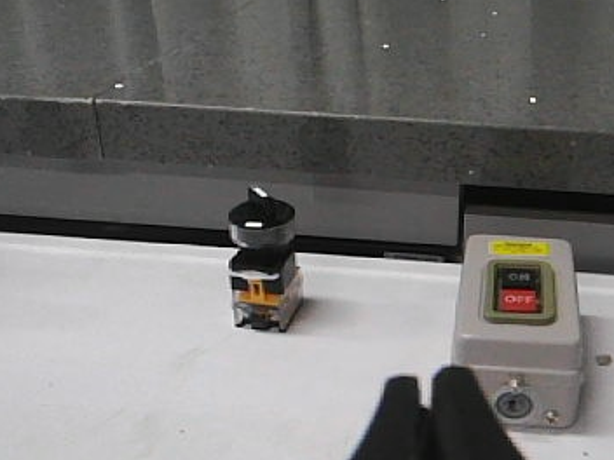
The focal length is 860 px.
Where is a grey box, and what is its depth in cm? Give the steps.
Position in the image: (515, 330)
Endpoints: (454, 328), (585, 337)
Apparent span = sqrt((585 - 454)^2 + (337 - 328)^2) = 131 px
Physical span: about 5.8 cm
Distance from the camera = focal length * physical span / apparent span = 860 * 5.8 / 131 = 38.1 cm
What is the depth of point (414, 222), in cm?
54.8
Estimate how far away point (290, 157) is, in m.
0.519
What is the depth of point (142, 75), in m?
0.569
